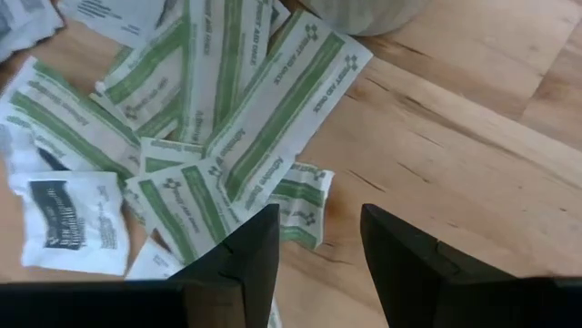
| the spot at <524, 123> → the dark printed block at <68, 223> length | 205 millimetres |
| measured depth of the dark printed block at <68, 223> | 143 millimetres |
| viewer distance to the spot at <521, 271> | 114 millimetres |
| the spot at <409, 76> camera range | 114 millimetres |
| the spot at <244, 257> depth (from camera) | 66 millimetres |
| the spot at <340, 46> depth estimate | 115 millimetres |
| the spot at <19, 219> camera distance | 151 millimetres |
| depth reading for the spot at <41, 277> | 153 millimetres |
